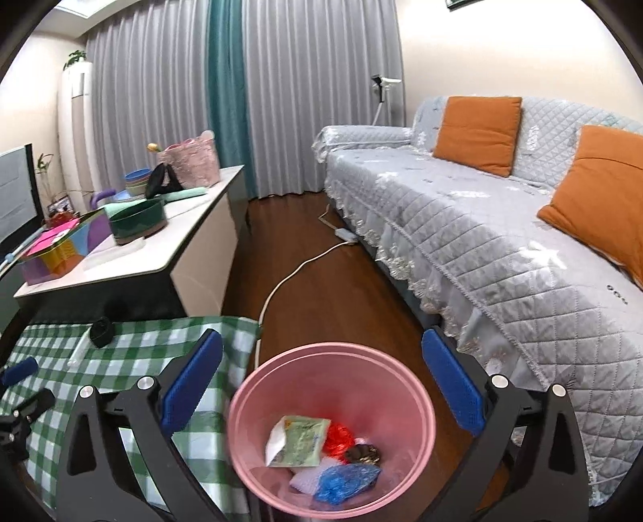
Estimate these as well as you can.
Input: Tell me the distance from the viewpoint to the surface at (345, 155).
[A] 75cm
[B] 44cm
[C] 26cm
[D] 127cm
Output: [D] 127cm
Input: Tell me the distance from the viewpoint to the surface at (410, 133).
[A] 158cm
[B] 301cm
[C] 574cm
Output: [A] 158cm
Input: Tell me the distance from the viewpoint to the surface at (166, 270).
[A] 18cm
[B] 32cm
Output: [B] 32cm
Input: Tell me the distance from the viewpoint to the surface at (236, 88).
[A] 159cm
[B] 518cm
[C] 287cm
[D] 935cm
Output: [A] 159cm
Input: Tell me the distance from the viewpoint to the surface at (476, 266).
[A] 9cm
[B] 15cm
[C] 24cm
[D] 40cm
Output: [D] 40cm
